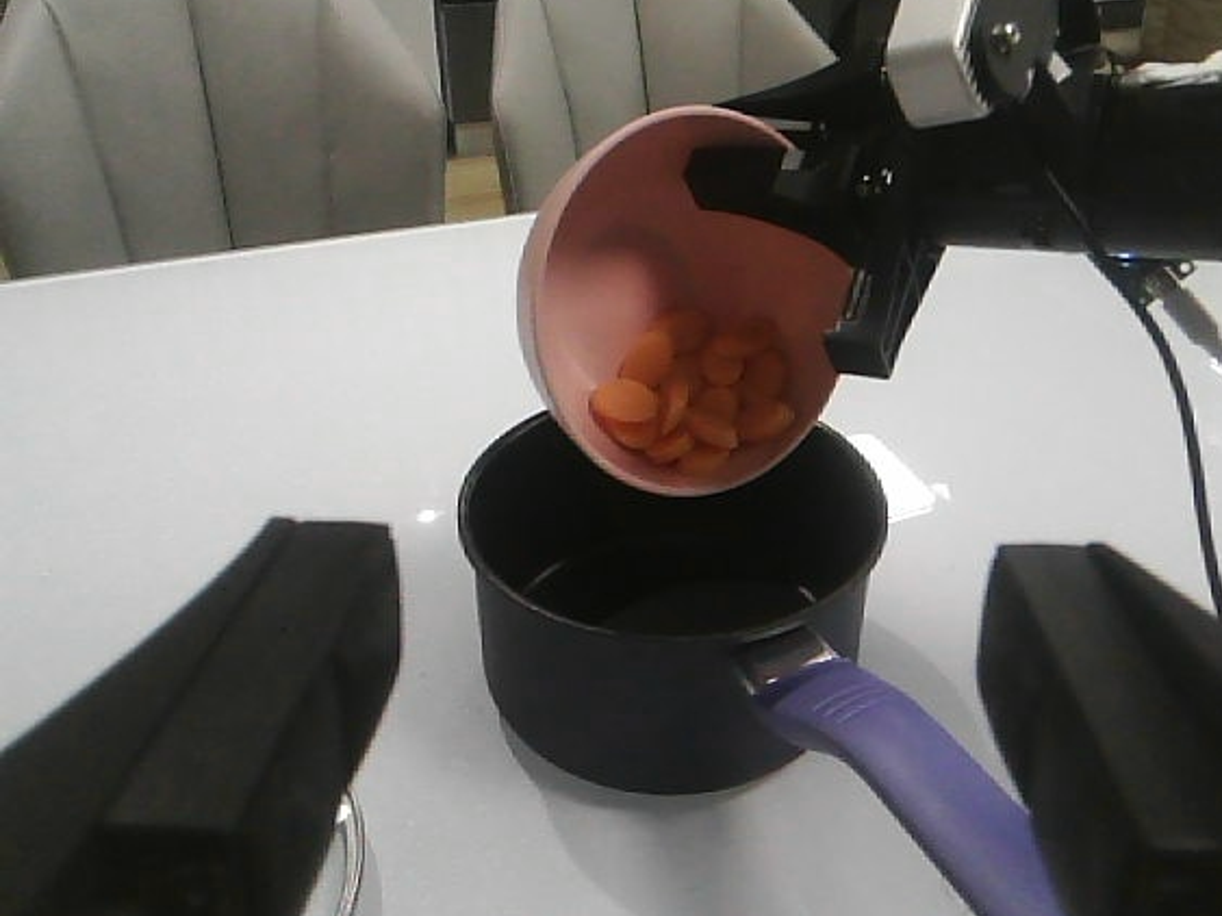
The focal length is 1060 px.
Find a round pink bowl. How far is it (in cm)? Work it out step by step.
Location: (624, 250)
Opposite edges: (603, 141), (762, 472)
Size in the image = sqrt((762 - 603)^2 + (472 - 141)^2) = 367 px
True size ≈ 12.8 cm
Depth = focal length * true size / size in the image = 1060 * 12.8 / 367 = 37.0 cm
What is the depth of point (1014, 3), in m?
0.284
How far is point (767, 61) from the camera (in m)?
1.390
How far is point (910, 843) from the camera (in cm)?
38.5
